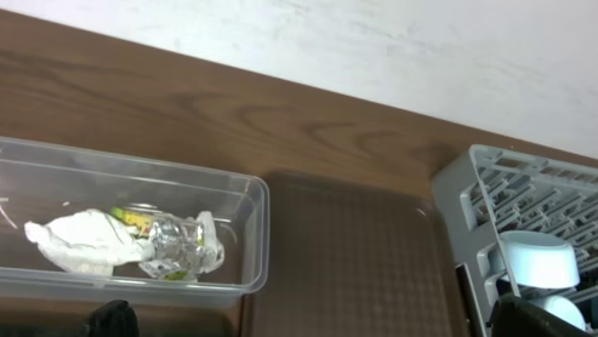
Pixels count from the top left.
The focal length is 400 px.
Input: What's the depth of the surface at (x=551, y=23) in this frame? Use a full sentence.
Output: Measured from the camera, the surface at (x=551, y=23) is 59.8 centimeters away.
Input: Distance of the surface at (x=507, y=315) from the lens? Use a full sentence.
Output: The range from the camera to the surface at (x=507, y=315) is 8.8 centimeters.
Input: Tell me the distance between the surface at (x=551, y=23) and the surface at (x=272, y=164). Use a full sentence.
Output: A string stretched from the surface at (x=551, y=23) to the surface at (x=272, y=164) would measure 48.3 centimeters.
Input: Can you tell me which is farther away, the surface at (x=41, y=226) or the surface at (x=406, y=102)? Use a full sentence.
Output: Of the pair the surface at (x=41, y=226) and the surface at (x=406, y=102), the one farther out is the surface at (x=406, y=102).
Input: The surface at (x=272, y=164) is how far from the camera? Use a full sentence.
Output: The surface at (x=272, y=164) is at a depth of 58.8 centimeters.
Input: distance camera the surface at (x=444, y=327)
Use a full sentence.
Output: The distance between the camera and the surface at (x=444, y=327) comes out to 51.6 centimeters.
